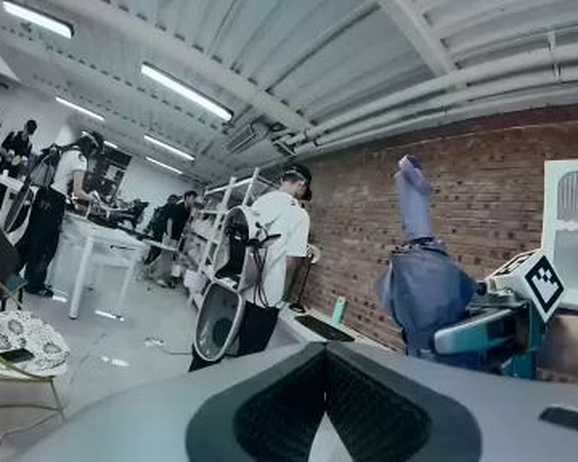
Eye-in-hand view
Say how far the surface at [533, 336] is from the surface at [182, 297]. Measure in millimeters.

I'd say 4200 mm.

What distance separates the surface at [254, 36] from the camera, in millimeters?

It's 1970 mm away.

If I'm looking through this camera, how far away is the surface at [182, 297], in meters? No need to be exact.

It's about 3.75 m away.

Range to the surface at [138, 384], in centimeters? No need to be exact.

Somewhere near 141 cm.

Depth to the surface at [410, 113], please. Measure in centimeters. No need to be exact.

I'd estimate 172 cm.

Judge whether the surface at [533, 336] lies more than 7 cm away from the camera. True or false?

True.

